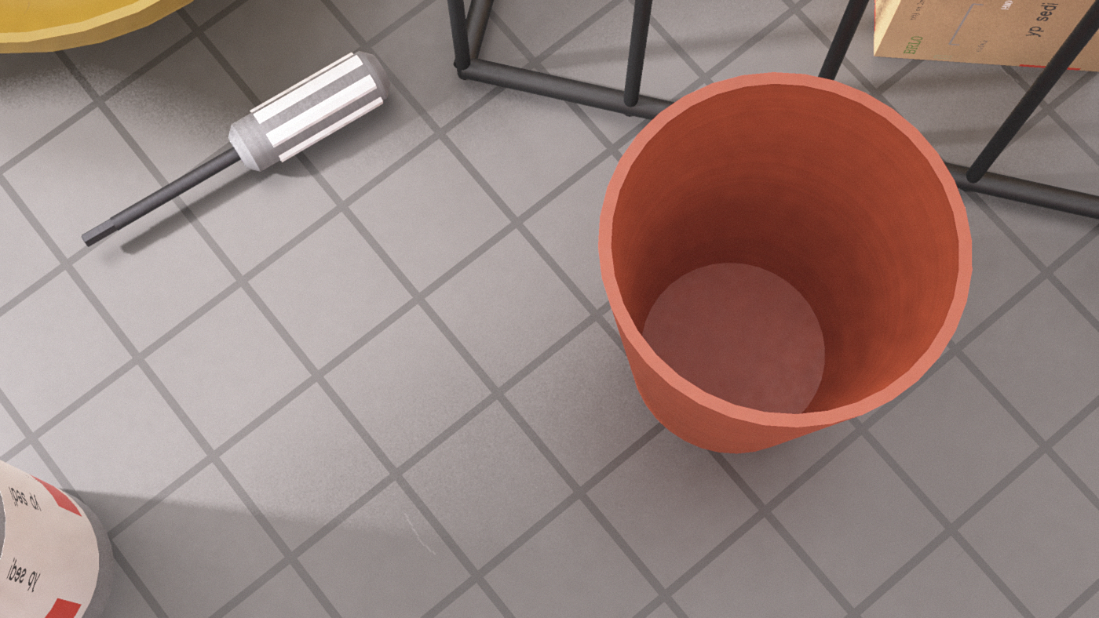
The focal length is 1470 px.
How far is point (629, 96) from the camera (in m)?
0.446
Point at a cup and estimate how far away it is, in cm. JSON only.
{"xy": [780, 259], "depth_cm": 43.3}
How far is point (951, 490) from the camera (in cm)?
42.8
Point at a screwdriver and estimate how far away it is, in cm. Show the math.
Location: (278, 129)
Opposite edges: (84, 240), (383, 69)
Span in the image = sqrt((383 - 84)^2 + (240 - 69)^2) = 344 px
Physical span: about 10.3 cm
Distance = focal length * physical span / span in the image = 1470 * 10.3 / 344 = 44.0 cm
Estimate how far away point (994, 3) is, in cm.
42.7
